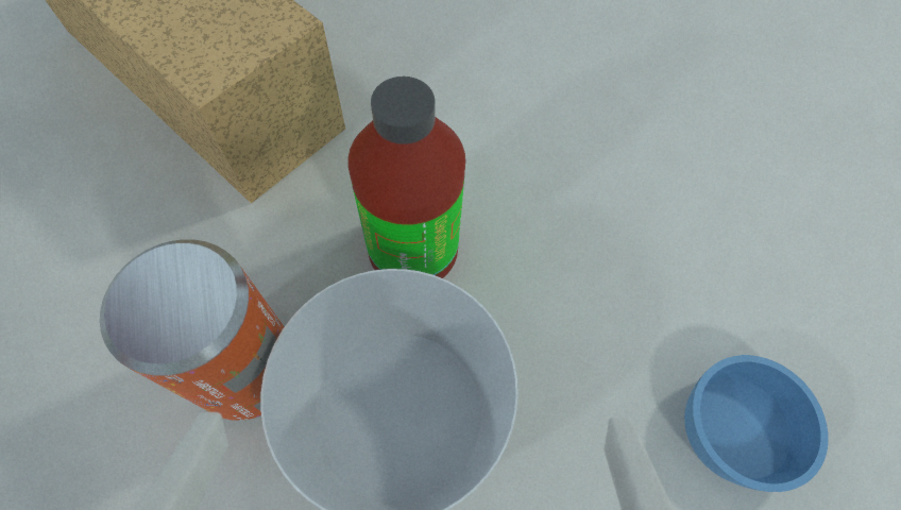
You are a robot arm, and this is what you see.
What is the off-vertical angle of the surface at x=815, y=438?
9°
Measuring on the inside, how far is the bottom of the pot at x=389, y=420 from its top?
0.075 metres
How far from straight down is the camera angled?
25°
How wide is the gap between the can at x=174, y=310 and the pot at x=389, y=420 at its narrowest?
0.005 metres
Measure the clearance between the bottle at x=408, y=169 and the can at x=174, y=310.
0.070 metres
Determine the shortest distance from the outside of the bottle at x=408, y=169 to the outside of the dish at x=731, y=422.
0.169 metres
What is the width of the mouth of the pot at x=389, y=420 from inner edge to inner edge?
0.125 metres
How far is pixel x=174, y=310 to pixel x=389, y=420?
0.149 metres
